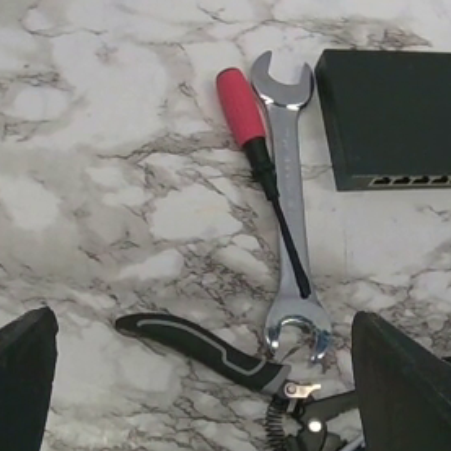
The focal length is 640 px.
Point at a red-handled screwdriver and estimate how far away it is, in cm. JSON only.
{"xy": [238, 103], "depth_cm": 42.9}
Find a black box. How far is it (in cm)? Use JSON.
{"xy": [412, 119], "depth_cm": 43.9}
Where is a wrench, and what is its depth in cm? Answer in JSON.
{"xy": [285, 100], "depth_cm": 44.7}
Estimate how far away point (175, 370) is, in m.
0.37
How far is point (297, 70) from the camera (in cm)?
46.2
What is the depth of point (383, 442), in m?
0.12
